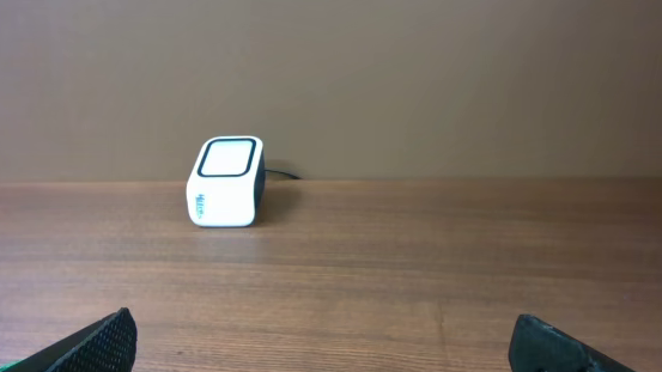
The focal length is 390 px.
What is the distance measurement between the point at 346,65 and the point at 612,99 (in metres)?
0.39

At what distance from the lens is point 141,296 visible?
1.285 feet

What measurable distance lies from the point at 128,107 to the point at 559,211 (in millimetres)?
656

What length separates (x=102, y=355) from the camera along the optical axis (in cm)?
7.9

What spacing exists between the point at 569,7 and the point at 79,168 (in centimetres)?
80.0

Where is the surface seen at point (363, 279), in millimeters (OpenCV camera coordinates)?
(33, 97, 404)

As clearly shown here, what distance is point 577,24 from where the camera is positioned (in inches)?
20.72

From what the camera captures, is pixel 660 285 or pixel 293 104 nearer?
pixel 660 285

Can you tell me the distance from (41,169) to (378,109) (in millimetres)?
600

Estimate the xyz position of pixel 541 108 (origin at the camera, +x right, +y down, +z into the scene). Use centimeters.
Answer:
(31.0, -11.4, 57.5)

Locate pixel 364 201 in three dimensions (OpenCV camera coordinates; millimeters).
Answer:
(48, 23, 564)

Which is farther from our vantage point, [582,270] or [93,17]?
[93,17]

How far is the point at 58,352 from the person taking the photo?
2.71 inches

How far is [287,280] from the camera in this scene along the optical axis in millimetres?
406

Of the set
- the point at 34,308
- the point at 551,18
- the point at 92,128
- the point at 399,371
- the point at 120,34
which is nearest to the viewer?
the point at 399,371

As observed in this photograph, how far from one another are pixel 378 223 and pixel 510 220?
0.551 feet

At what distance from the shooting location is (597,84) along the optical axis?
1.826 ft

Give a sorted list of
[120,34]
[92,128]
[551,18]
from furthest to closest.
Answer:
[92,128]
[120,34]
[551,18]

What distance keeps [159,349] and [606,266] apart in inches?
17.64

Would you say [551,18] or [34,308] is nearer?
[34,308]

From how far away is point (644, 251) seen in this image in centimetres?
43.3

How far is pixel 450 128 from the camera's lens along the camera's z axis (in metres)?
0.60

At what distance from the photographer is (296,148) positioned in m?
0.63
